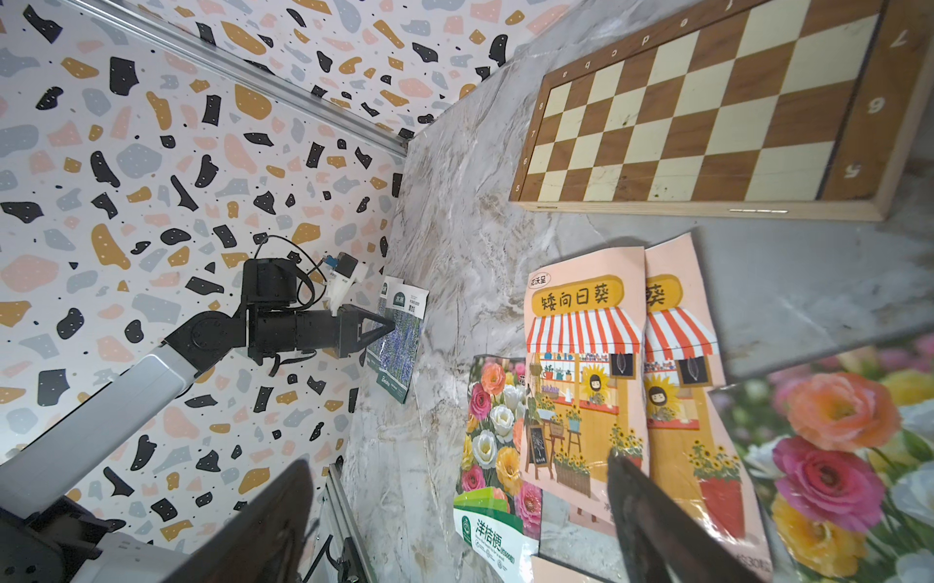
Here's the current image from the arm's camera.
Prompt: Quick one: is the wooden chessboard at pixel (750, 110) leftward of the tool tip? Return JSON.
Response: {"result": false}

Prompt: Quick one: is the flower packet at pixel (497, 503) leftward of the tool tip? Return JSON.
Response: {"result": false}

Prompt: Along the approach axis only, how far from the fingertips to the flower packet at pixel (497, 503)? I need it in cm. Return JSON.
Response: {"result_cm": 12.6}

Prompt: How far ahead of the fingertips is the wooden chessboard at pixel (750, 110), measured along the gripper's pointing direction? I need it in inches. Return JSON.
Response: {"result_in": 5.1}

